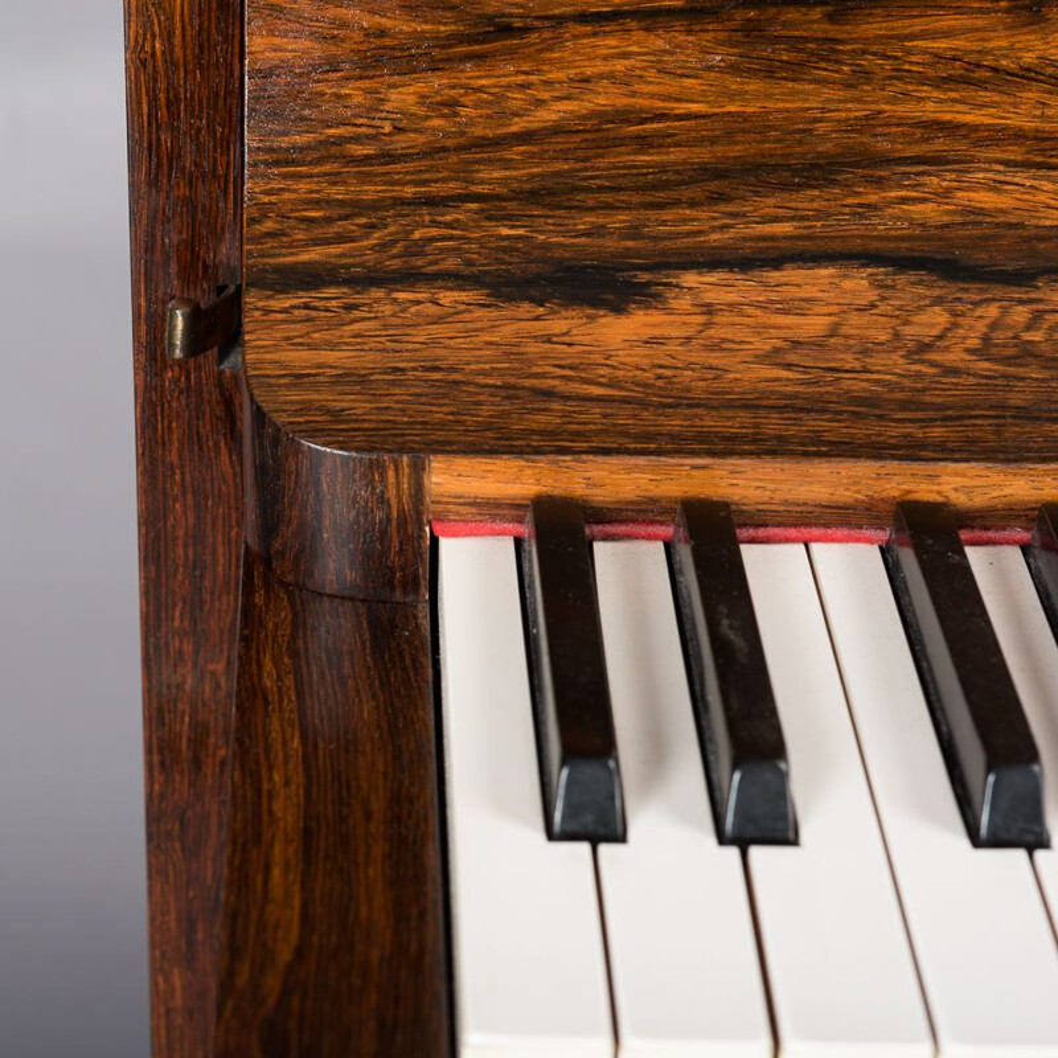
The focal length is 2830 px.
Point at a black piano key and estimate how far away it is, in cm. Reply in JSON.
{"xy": [967, 680], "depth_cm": 49.8}
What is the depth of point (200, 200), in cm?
59.0
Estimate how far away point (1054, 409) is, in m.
0.542
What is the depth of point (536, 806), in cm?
48.5
